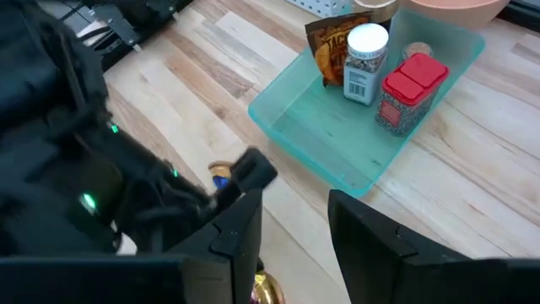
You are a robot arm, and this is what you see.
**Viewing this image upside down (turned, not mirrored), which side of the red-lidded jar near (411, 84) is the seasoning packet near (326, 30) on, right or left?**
right

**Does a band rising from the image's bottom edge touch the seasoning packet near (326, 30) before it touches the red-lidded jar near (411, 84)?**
no

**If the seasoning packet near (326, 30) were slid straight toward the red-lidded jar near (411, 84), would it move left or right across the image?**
right

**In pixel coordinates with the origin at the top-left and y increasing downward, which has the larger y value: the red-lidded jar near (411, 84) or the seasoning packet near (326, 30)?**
the red-lidded jar

